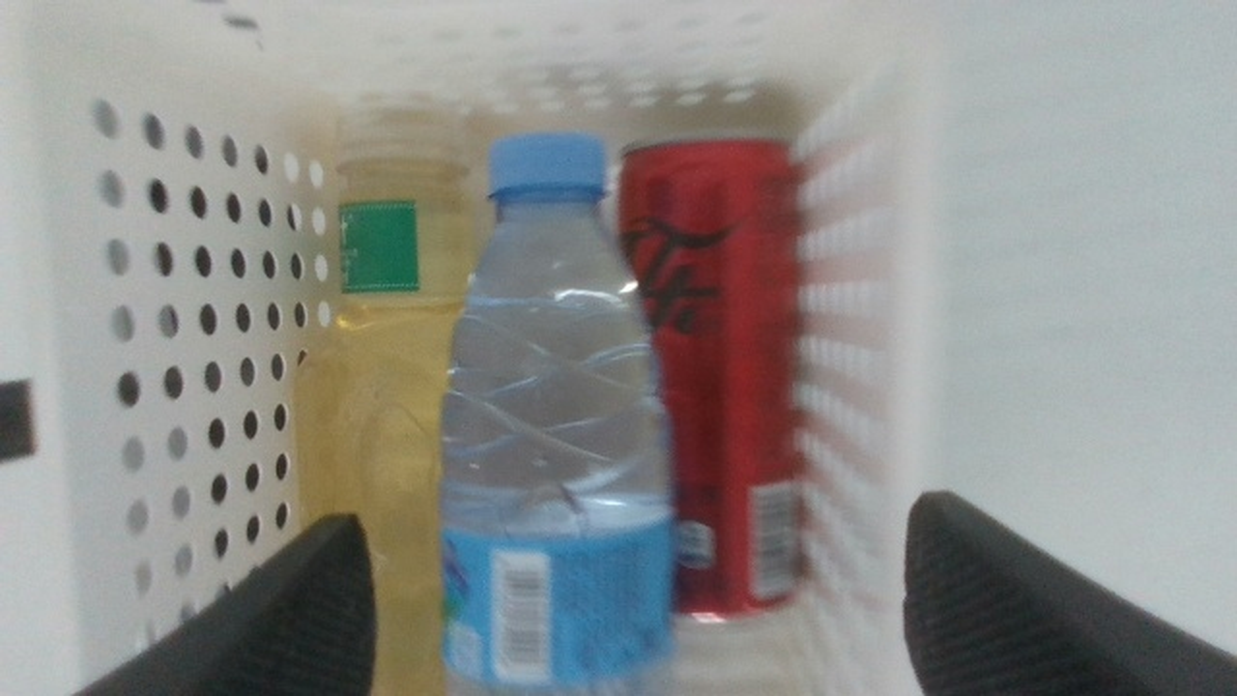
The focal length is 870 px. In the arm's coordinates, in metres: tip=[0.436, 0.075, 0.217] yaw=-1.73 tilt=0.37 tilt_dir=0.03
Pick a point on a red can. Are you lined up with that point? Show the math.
Red can: pixel (714, 368)
Spot straight below the gripper: (668, 468)
Gap right in the image: about 0.013 m
Gap up in the image: about 0.024 m
Image right, in the arm's axes = (cos(yaw), sin(yaw)) = (cos(-1.73), sin(-1.73)) = (-0.159, -0.987)
Image up, in the arm's axes = (-sin(yaw), cos(yaw)) = (0.987, -0.159)
Move = gap right * image right + gap up * image up = 0.013 * (-0.159, -0.987) + 0.024 * (0.987, -0.159) = (0.022, -0.017) m
New position = tip + move = (0.436, 0.075) + (0.022, -0.017) = (0.458, 0.058) m
Length of the move = sqrt(0.022^2 + (-0.017)^2) = 0.028 m
Lined up (within 0.02 m)? 0.028 >= 0.02, so no
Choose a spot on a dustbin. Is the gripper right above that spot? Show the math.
Dustbin: pixel (194, 348)
Spot straight below the gripper: (668, 468)
Gap right in the image: about -0.126 m
Gap up in the image: about 0.034 m
Image right, in the arm's axes = (cos(yaw), sin(yaw)) = (cos(-1.73), sin(-1.73)) = (-0.159, -0.987)
Image up, in the arm's axes = (-sin(yaw), cos(yaw)) = (0.987, -0.159)
Move = gap right * image right + gap up * image up = -0.126 * (-0.159, -0.987) + 0.034 * (0.987, -0.159) = (0.054, 0.119) m
New position = tip + move = (0.436, 0.075) + (0.054, 0.119) = (0.490, 0.194) m
Length of the move = sqrt(0.054^2 + 0.119^2) = 0.131 m
Lined up (within 0.02 m)? 0.131 >= 0.02, so no
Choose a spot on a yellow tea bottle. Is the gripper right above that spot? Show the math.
Yellow tea bottle: pixel (397, 387)
Spot straight below the gripper: (668, 468)
Gap right in the image: about -0.085 m
Gap up in the image: about 0.021 m
Image right, in the arm's axes = (cos(yaw), sin(yaw)) = (cos(-1.73), sin(-1.73)) = (-0.159, -0.987)
Image up, in the arm's axes = (-sin(yaw), cos(yaw)) = (0.987, -0.159)
Move = gap right * image right + gap up * image up = -0.085 * (-0.159, -0.987) + 0.021 * (0.987, -0.159) = (0.034, 0.081) m
New position = tip + move = (0.436, 0.075) + (0.034, 0.081) = (0.470, 0.156) m
Length of the move = sqrt(0.034^2 + 0.081^2) = 0.088 m
Lined up (within 0.02 m)? 0.088 >= 0.02, so no
